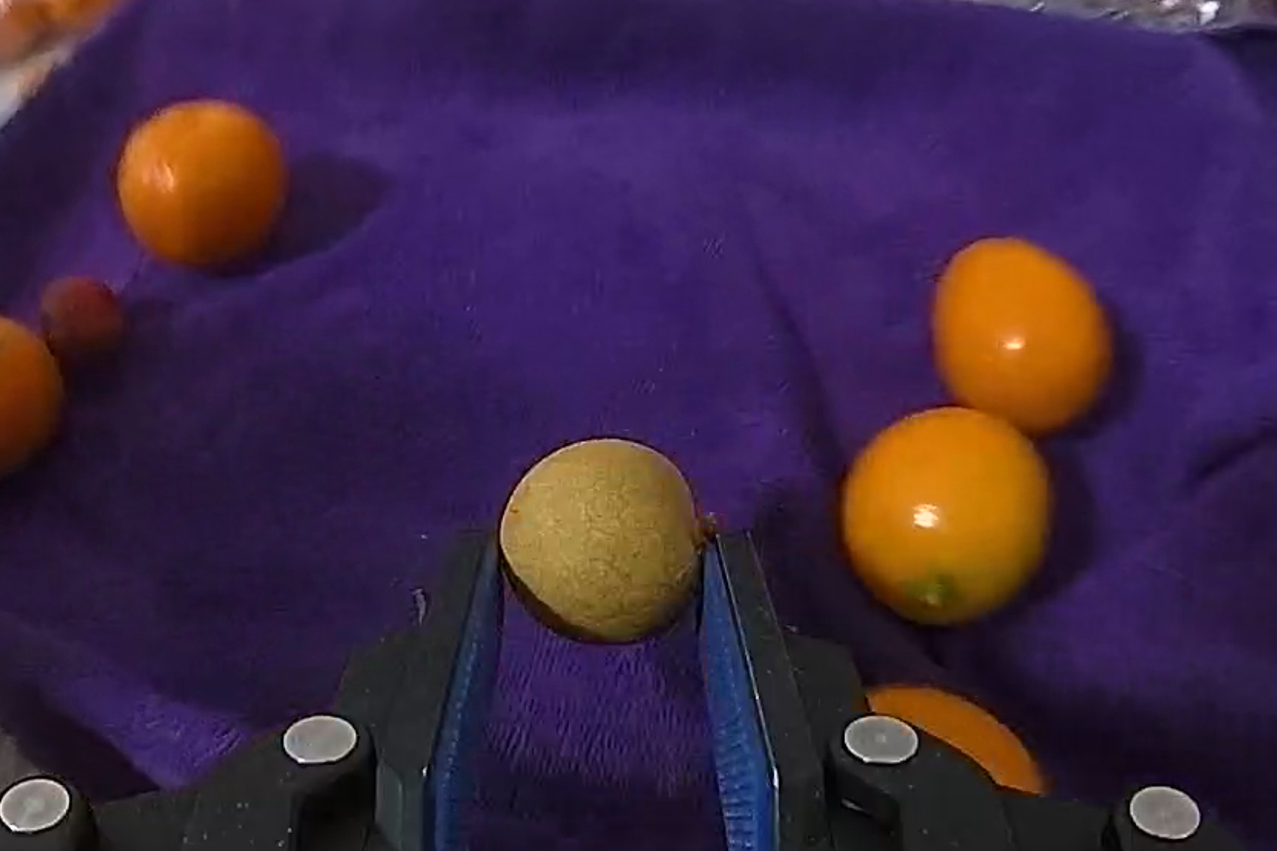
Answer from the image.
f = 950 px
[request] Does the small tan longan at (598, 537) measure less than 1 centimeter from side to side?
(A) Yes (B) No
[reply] (B)
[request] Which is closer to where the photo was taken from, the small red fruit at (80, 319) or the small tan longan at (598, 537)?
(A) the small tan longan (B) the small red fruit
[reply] (A)
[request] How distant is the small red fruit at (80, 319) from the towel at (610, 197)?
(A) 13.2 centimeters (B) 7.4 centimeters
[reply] (A)
